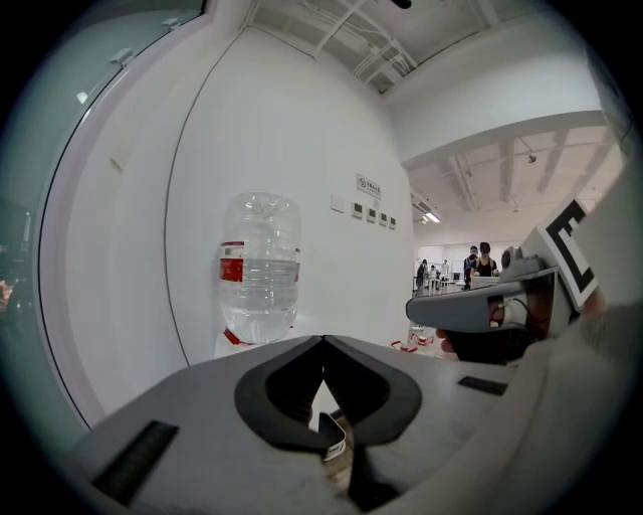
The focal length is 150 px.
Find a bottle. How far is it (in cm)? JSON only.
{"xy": [260, 267], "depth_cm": 37.2}
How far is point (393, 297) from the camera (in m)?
1.149
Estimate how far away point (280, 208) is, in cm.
42.3
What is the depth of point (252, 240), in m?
0.370
